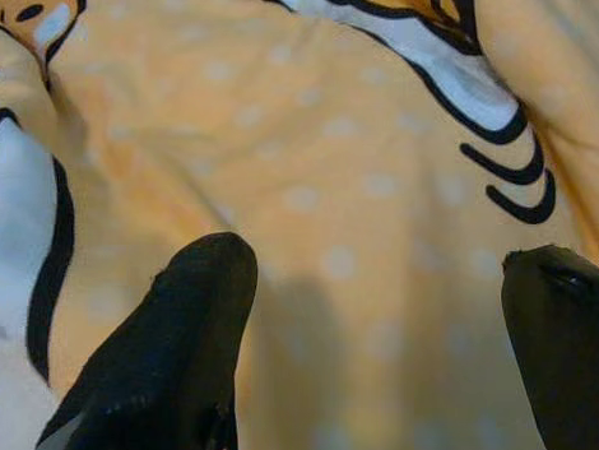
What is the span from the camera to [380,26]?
8.61 inches

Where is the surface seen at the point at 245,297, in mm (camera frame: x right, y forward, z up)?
(-10, 101, -14)

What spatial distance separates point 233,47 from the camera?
0.756 ft

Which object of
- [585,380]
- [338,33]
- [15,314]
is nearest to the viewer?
[585,380]

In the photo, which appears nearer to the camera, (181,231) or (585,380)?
(585,380)

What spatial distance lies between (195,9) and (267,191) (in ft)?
0.370

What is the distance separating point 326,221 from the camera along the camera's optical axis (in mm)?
184

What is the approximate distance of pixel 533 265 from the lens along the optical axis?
0.294 feet

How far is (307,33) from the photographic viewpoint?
0.224 m

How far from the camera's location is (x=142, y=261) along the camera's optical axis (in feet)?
0.566

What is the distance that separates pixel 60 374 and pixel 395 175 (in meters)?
0.123

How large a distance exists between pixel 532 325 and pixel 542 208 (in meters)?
0.104

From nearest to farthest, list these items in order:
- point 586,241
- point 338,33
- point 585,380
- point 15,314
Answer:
point 585,380, point 15,314, point 586,241, point 338,33

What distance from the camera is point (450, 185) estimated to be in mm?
180

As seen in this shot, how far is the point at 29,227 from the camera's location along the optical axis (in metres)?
0.165

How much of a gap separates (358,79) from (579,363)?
0.503 ft

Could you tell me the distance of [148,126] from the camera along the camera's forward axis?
21.9cm

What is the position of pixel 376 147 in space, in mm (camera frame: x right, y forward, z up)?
(29, 193, 29)

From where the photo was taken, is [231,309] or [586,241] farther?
[586,241]

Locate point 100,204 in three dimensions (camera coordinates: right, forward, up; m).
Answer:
(-0.072, 0.192, 0.007)

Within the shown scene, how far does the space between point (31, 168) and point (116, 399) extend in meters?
0.138

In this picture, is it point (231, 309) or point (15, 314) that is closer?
point (231, 309)
